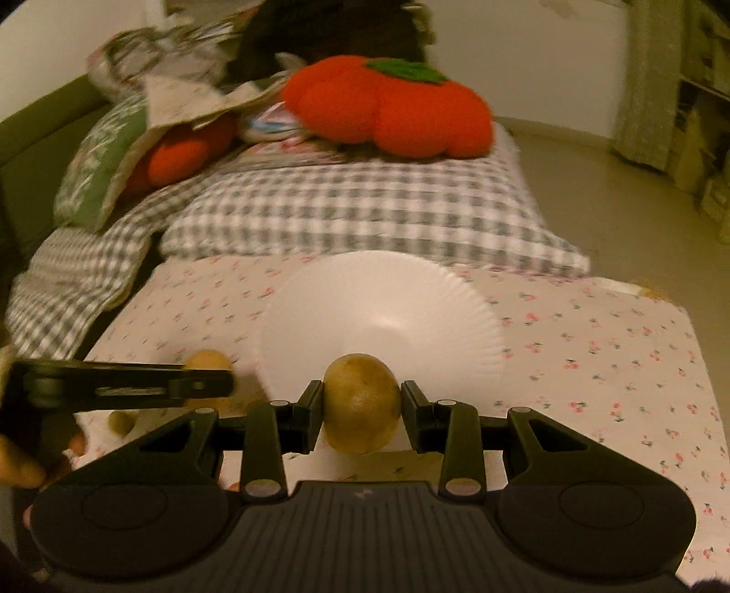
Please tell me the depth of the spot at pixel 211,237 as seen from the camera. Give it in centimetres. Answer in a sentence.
Looking through the camera, the spot at pixel 211,237 is about 46.0 centimetres away.
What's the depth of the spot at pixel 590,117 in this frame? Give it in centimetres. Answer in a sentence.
The depth of the spot at pixel 590,117 is 156.5 centimetres.
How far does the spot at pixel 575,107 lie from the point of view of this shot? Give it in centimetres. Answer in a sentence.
The estimated depth of the spot at pixel 575,107 from the camera is 157.3 centimetres.
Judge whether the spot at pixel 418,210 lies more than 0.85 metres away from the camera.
No
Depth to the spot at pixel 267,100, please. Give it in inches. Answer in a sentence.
The camera is separated from the spot at pixel 267,100 by 22.7 inches.
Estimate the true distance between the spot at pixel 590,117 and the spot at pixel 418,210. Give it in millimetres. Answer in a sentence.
Taking depth into account, the spot at pixel 590,117 and the spot at pixel 418,210 are 2158 millimetres apart.
